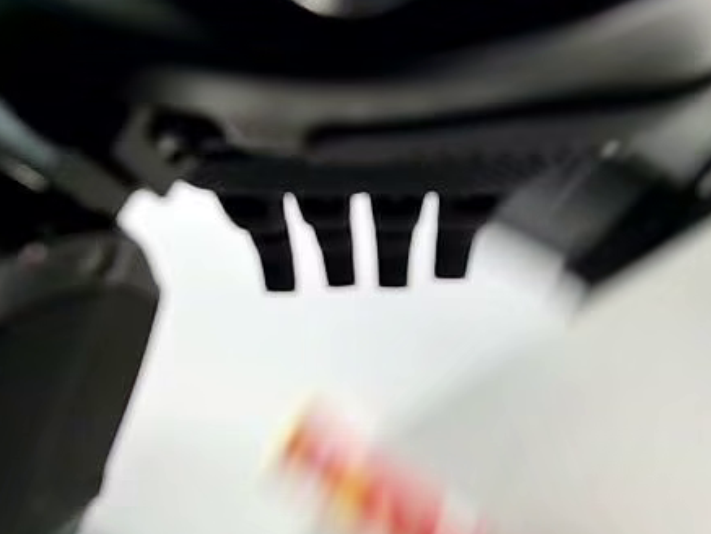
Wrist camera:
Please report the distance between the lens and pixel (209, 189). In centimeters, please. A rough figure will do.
around 8 cm

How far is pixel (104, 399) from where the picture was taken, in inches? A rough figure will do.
around 3 in

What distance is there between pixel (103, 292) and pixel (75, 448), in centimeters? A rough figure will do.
around 3 cm

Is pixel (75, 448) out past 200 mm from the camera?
no

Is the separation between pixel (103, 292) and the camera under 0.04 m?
no

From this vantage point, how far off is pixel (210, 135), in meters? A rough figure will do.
around 0.07 m

